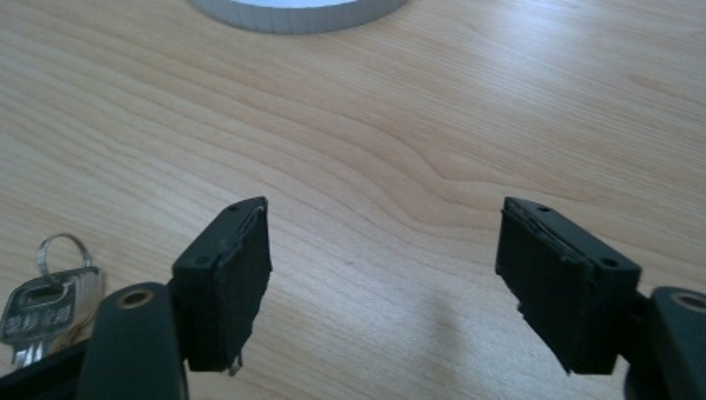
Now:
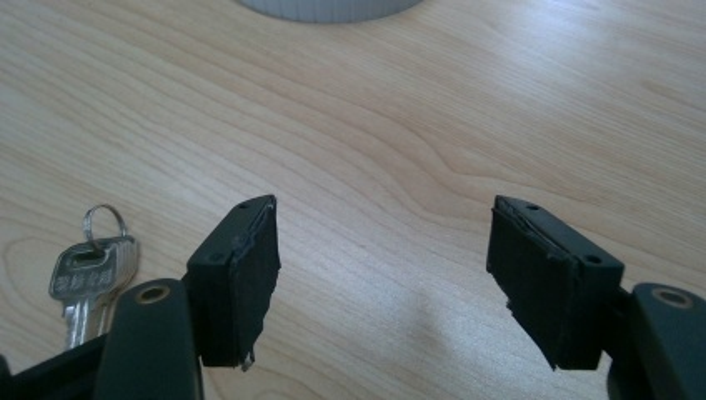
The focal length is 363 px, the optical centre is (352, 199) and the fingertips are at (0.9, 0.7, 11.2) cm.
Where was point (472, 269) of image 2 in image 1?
[469, 280]
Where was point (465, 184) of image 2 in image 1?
[455, 189]
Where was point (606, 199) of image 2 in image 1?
[606, 197]
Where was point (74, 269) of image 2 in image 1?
[27, 307]
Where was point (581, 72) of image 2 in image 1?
[567, 69]
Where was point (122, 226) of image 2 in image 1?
[85, 256]
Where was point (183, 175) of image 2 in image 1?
[154, 197]
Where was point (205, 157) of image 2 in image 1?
[177, 177]
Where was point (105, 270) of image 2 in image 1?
[63, 307]
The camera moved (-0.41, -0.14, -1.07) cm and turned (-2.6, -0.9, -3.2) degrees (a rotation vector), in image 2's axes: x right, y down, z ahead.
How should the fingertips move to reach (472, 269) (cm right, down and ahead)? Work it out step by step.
Match in image 1: (469, 280)
Lens distortion: small
With the camera's turn undone = (469, 280) rotated by (2.6, 0.9, 3.2) degrees = (470, 270)
Parallax in x = 470 - 472 = -2 px, too small to triangulate
Depth by eye ≈ 14.7 cm
Right of the camera = (x - centre x) × depth / focal length = (472 - 352) × 14.7 / 363 = 4.9 cm
Down from the camera = (y - centre y) × depth / focal length = (269 - 199) × 14.7 / 363 = 2.8 cm
From the fingertips = (right, down, depth) - fingertips = (4.9, 2.8, 14.7) - (0.9, 0.7, 11.2) = (4.0, 2.1, 3.5) cm
Between the fingers? no
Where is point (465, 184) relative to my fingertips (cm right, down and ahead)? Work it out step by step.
Match in image 1: (455, 189)
Lens distortion: small
With the camera's turn undone = (455, 189) rotated by (2.6, 0.9, 3.2) degrees = (462, 178)
Parallax in y = 178 - 184 = -6 px, too small to triangulate
Depth by eye ≈ 16.5 cm
Right of the camera = (x - centre x) × depth / focal length = (465 - 352) × 16.5 / 363 = 5.1 cm
Down from the camera = (y - centre y) × depth / focal length = (184 - 199) × 16.5 / 363 = -0.7 cm
From the fingertips = (right, down, depth) - fingertips = (5.1, -0.7, 16.5) - (0.9, 0.7, 11.2) = (4.2, -1.4, 5.3) cm
Between the fingers? no
